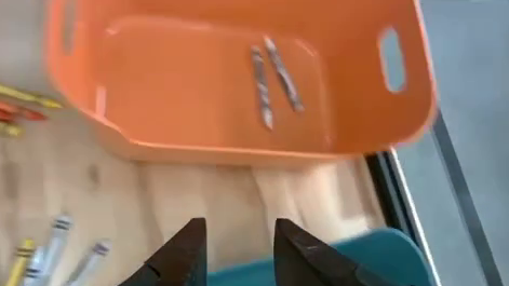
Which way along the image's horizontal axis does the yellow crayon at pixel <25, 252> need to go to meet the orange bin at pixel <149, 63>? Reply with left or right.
right
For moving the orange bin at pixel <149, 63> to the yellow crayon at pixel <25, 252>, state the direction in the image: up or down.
down
